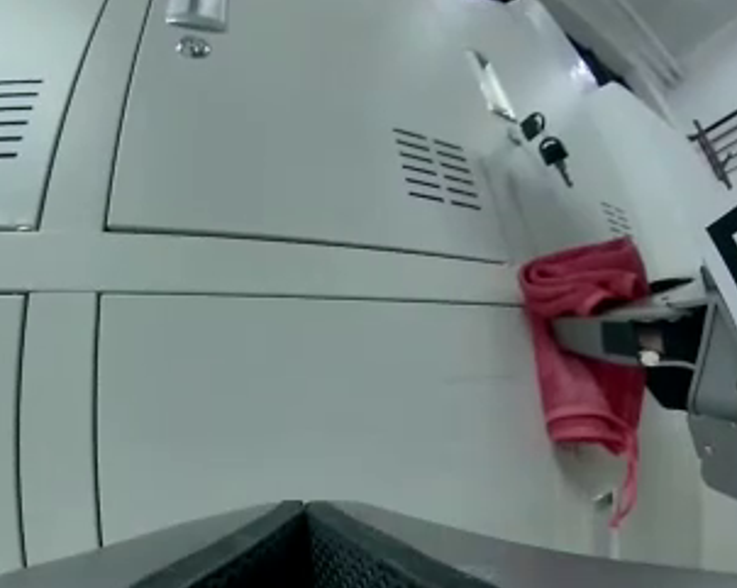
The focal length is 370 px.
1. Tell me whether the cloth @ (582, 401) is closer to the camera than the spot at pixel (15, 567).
no
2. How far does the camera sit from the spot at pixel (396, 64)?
29.3 centimetres
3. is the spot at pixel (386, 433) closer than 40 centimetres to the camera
yes
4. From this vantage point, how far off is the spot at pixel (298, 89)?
22.7 centimetres
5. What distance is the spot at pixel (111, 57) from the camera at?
16.9 centimetres
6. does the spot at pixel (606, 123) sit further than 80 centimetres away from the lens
no
